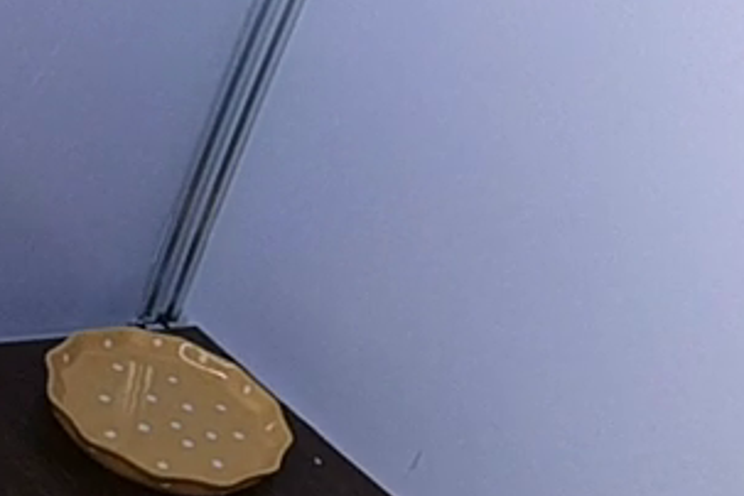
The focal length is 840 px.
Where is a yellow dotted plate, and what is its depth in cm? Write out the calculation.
Position in the image: (175, 418)
Edge pixels: (48, 354), (276, 468)
Size in the image = sqrt((276 - 48)^2 + (468 - 354)^2) = 255 px
Real size ≈ 19.2 cm
Depth = focal length * real size / size in the image = 840 * 19.2 / 255 = 63.2 cm
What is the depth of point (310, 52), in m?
0.736
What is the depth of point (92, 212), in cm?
71.6
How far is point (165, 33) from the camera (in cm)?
68.1
